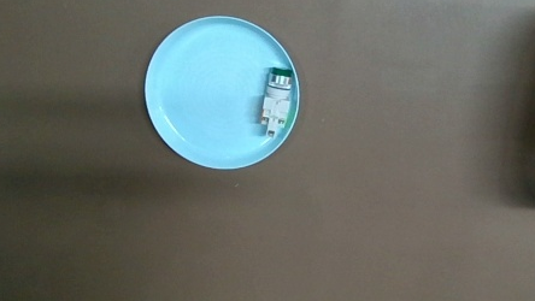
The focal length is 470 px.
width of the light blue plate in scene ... 19 centimetres
